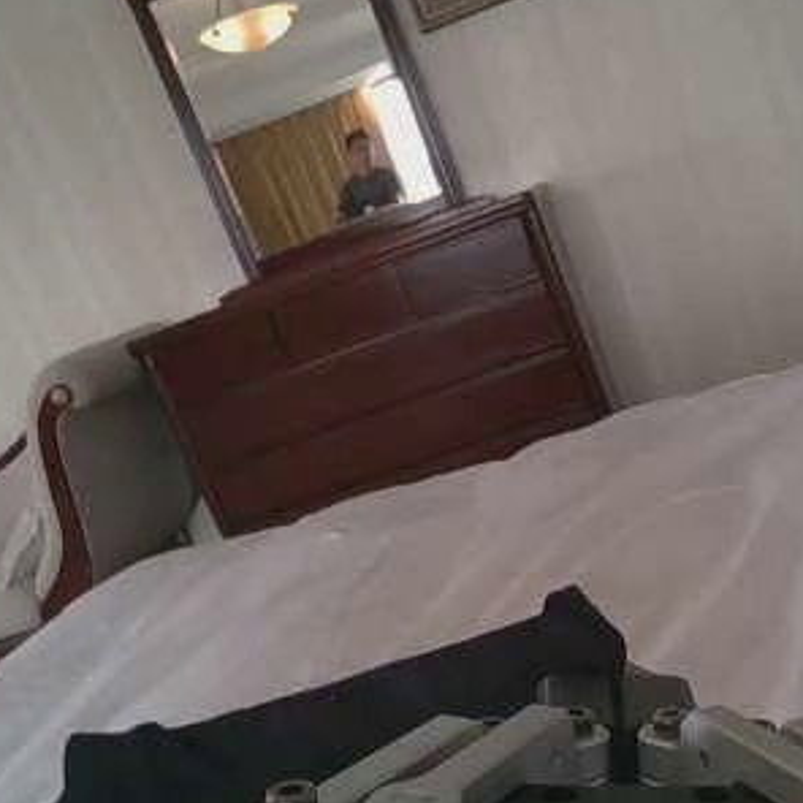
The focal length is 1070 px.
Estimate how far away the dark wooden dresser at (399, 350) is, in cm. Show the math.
Actual size ≈ 114.3 cm
Edge pixels: (173, 430), (565, 293)
Size in the image = √((565 − 173)² + (430 − 293)²) = 415 px
Depth = focal length × actual size / size in the image = 1070 × 114.3 / 415 = 294.7 cm
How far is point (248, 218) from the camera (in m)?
3.19
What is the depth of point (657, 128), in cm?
310.1
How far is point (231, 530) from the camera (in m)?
2.99
